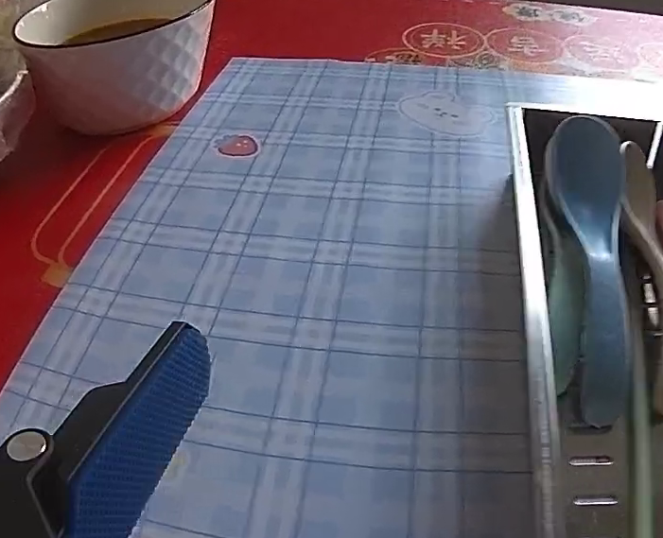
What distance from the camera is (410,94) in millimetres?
393

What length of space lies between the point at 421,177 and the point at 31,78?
0.837ft

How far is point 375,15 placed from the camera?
525mm

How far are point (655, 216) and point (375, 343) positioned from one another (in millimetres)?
156

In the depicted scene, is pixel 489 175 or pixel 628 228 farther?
pixel 489 175

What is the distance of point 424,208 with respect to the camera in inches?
11.56

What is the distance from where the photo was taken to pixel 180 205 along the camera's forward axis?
1.000 ft

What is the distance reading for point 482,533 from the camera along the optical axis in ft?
0.553

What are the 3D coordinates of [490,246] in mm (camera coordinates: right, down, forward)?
(75, -10, 270)

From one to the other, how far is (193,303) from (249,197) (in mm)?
79

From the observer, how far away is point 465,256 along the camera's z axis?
266 millimetres

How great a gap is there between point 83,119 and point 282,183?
14.7 centimetres

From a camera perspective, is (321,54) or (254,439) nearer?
(254,439)

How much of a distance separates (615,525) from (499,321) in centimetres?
10.0

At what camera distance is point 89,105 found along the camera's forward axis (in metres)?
0.336

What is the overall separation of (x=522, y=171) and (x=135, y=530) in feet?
0.702

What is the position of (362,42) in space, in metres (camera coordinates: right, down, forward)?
(0.023, -0.192, 0.469)

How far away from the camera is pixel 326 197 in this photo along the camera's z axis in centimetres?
30.6

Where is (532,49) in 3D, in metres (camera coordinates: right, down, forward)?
(0.171, -0.186, 0.452)

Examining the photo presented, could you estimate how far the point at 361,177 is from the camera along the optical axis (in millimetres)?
318

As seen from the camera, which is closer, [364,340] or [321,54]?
[364,340]

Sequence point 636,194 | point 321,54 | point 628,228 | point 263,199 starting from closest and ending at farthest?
point 628,228 → point 636,194 → point 263,199 → point 321,54

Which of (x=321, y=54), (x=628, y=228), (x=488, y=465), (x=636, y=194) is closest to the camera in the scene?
(x=488, y=465)
